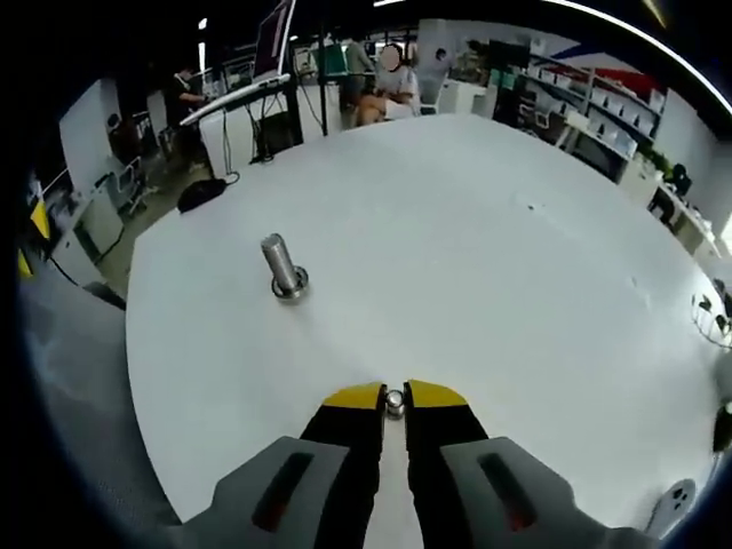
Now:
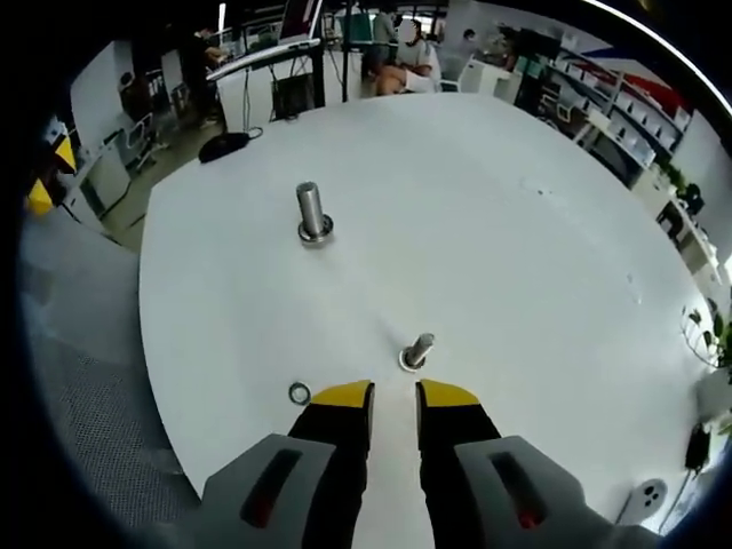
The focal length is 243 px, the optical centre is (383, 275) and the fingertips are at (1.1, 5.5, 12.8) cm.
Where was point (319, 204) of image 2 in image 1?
[288, 257]
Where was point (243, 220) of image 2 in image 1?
[218, 275]
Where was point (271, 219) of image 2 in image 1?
[246, 273]
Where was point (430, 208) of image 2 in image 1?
[415, 244]
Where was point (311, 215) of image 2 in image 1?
[281, 270]
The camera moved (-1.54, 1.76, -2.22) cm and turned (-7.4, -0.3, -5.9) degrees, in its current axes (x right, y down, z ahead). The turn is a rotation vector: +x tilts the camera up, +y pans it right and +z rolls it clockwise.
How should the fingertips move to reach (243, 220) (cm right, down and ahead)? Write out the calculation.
In image 1: (218, 275)
Lens distortion: too large to triangulate
Estimated depth ≈ 25.0 cm
Right of the camera ≈ -16.8 cm
Down from the camera ≈ -6.6 cm
From the fingertips = (right, down, depth) - fingertips = (-16.8, -6.6, 25.0) - (1.1, 5.5, 12.8) = (-17.9, -12.1, 12.2) cm
Between the fingers? no
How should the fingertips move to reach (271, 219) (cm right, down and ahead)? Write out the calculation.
In image 1: (246, 273)
Lens distortion: too large to triangulate
Estimated depth ≈ 25.3 cm
Right of the camera ≈ -12.9 cm
Down from the camera ≈ -6.5 cm
From the fingertips = (right, down, depth) - fingertips = (-12.9, -6.5, 25.3) - (1.1, 5.5, 12.8) = (-14.0, -12.0, 12.5) cm
Between the fingers? no
